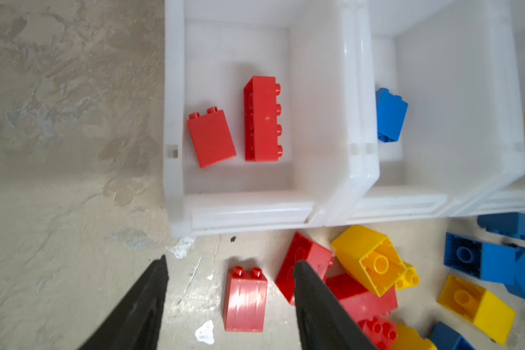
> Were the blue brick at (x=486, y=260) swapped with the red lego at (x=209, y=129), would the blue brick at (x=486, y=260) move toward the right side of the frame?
no
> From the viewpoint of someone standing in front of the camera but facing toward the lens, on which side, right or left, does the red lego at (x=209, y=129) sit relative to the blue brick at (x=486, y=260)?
right
